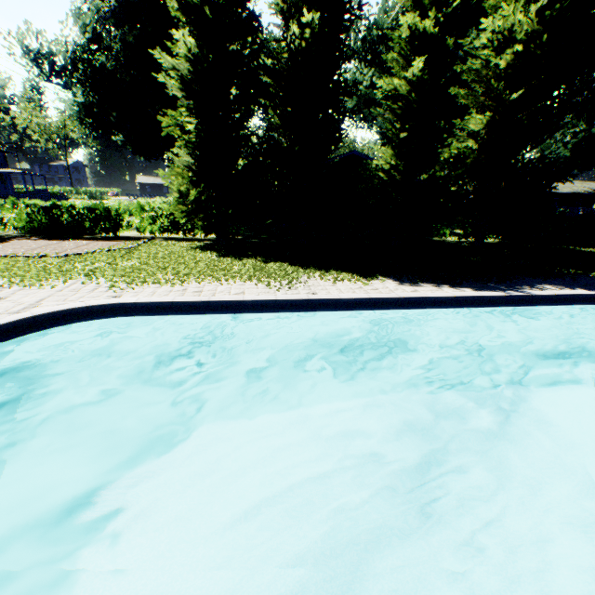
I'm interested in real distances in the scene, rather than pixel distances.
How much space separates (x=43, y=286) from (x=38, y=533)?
5.72 meters

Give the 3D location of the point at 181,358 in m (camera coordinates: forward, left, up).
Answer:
(7.73, 3.01, -1.58)

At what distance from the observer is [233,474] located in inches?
234

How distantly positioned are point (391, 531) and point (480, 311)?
6.34 m

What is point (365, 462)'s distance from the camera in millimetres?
6145

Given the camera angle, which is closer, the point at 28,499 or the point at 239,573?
the point at 239,573

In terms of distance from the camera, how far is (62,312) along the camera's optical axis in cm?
648

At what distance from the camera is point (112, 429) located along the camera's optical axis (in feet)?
23.5

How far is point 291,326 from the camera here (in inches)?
311

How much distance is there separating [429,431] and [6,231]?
2259 centimetres

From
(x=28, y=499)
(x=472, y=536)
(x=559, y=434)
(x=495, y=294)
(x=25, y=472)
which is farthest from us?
(x=495, y=294)

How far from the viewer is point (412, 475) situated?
5.84m

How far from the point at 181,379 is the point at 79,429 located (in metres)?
2.52

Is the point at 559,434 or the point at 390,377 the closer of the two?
the point at 559,434

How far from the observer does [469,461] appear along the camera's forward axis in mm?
6109

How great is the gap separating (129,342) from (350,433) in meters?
5.76

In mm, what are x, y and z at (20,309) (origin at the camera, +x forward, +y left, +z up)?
(6469, 6014, -253)

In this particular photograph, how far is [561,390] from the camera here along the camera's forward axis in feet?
26.7

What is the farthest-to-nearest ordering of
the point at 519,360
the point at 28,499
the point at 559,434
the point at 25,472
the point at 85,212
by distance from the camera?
the point at 85,212 → the point at 519,360 → the point at 559,434 → the point at 25,472 → the point at 28,499

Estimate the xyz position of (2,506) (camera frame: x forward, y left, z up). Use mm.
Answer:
(5441, 5399, -3817)

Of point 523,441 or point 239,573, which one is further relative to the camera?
point 523,441

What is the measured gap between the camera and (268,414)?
7551mm

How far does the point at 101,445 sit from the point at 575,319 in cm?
1364
